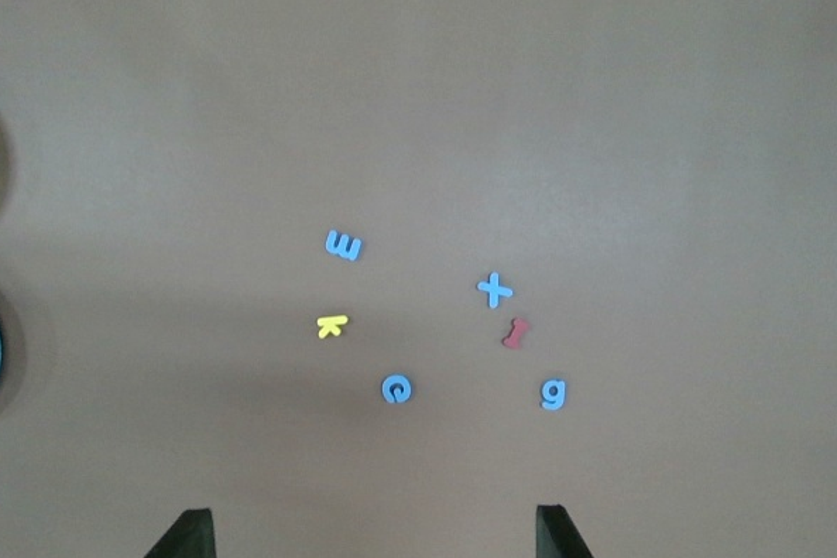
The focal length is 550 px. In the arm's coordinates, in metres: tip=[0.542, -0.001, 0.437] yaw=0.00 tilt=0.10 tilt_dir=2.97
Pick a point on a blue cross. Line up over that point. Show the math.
Blue cross: pixel (489, 286)
Spot straight below the gripper: (438, 330)
Error right in the image: about 0.055 m
Error up in the image: about 0.049 m
Image right, in the arm's axes = (cos(yaw), sin(yaw)) = (cos(0.00), sin(0.00)) = (1.000, 0.000)
Image up, in the arm's axes = (-sin(yaw), cos(yaw)) = (0.000, 1.000)
Move = error right * image right + error up * image up = 0.055 * (1.000, 0.000) + 0.049 * (0.000, 1.000) = (0.055, 0.049) m
New position = tip + move = (0.542, -0.001) + (0.055, 0.049) = (0.597, 0.048) m
Distance to move = sqrt(0.055^2 + 0.049^2) = 0.074 m
Lined up to begin with (within 0.02 m)? 0.074 >= 0.02, so no
